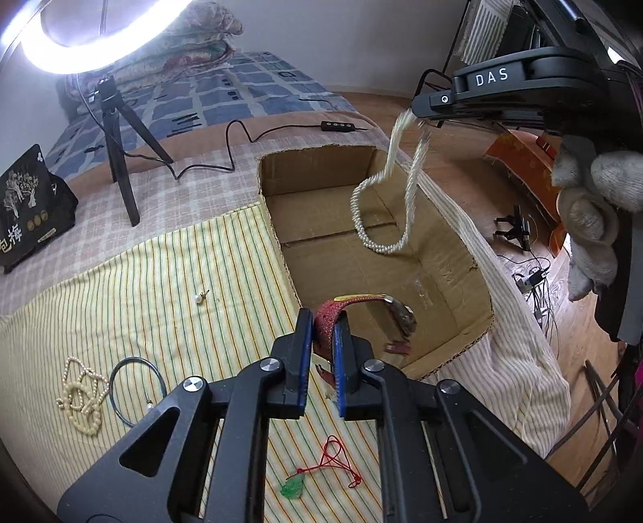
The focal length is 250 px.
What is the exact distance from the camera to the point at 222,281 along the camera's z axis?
0.764 feet

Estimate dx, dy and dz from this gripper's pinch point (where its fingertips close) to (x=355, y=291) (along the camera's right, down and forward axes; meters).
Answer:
(0.033, 0.003, 0.116)

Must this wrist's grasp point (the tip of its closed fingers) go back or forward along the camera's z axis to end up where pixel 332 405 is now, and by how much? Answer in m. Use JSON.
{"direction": "forward", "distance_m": 0.053}

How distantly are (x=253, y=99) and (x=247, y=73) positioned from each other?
34.3cm

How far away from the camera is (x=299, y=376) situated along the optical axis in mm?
75

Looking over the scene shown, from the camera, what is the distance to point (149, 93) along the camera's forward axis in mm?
573

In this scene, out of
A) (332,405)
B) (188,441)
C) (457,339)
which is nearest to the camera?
(188,441)

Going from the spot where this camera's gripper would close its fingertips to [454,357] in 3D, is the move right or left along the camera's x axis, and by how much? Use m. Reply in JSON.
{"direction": "right", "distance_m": 0.102}

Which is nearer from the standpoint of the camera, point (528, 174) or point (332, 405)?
point (332, 405)

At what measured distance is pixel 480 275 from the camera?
208 mm

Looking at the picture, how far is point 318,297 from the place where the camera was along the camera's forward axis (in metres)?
0.237

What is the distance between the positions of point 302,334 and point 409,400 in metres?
0.052

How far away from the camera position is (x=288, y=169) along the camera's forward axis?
11.25 inches

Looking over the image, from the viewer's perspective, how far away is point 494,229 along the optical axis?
0.886 meters

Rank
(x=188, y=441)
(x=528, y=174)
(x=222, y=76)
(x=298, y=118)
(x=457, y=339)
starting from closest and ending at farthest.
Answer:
(x=188, y=441), (x=457, y=339), (x=298, y=118), (x=222, y=76), (x=528, y=174)

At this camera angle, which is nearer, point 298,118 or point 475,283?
point 475,283

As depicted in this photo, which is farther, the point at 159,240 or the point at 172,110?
the point at 172,110

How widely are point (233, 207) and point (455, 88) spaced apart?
0.271m

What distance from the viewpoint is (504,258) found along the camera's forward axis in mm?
795

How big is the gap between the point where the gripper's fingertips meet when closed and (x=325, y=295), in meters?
0.109

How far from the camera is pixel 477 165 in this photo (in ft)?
3.992

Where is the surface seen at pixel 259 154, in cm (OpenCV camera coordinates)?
(-10.1, -15.8, 36.5)

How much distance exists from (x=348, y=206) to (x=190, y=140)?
0.318 meters

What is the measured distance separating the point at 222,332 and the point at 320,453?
0.454ft

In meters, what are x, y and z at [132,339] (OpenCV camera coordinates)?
(-0.187, 0.084, 0.179)

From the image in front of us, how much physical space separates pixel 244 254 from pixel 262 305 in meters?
0.062

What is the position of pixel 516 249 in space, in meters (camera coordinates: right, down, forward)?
(0.855, -0.020, 0.845)
